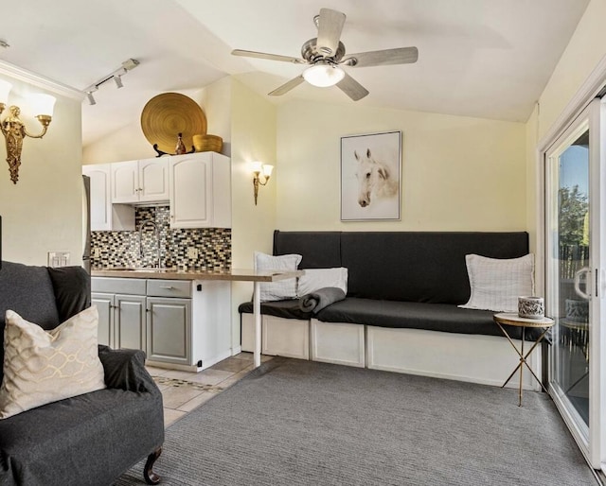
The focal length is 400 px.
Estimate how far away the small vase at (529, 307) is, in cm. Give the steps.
Edges: (517, 307), (544, 307)
True span ≈ 18.8 cm
Apparent span = 544 - 517 = 27 px
Depth = focal length · true span / apparent span = 400 · 18.8 / 27 = 278.5 cm
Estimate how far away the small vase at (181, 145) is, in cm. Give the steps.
Edges: (178, 132), (181, 154)
True span ≈ 23.0 cm
Apparent span = √((181 - 178)² + (154 - 132)²) = 22 px
Depth = focal length · true span / apparent span = 400 · 23.0 / 22 = 418.2 cm
